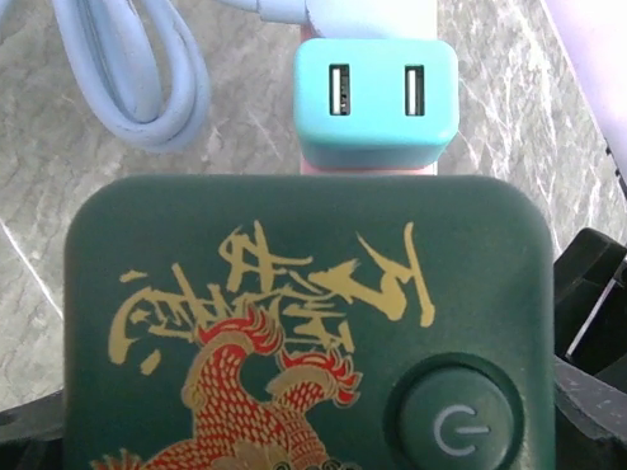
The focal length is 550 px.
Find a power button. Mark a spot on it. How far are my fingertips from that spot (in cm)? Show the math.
Where the fingertips would meet: pixel (363, 324), depth ≈ 14.9 cm
Power button: pixel (456, 414), depth ≈ 6.6 cm
Ahead = object depth - fingertip depth = 6.6 - 14.9 = -8.3 cm
Right of the fingertips ≈ 1.5 cm
Down from the fingertips ≈ 0.1 cm
Straight-line distance = sqrt(ahead^2 + right^2 + down^2) = sqrt((-8.3)^2 + 1.5^2 + 0.1^2) = 8.4 cm
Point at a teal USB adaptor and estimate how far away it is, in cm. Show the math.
Position in the image: (373, 84)
Edge pixels: (295, 104), (458, 104)
Size in the image = 458 - 295 = 163 px
Real size ≈ 3.7 cm
Depth = focal length * real size / size in the image = 550 * 3.7 / 163 = 12.5 cm
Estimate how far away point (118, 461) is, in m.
0.07
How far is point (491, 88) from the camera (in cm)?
40.3
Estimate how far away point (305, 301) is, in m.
0.07
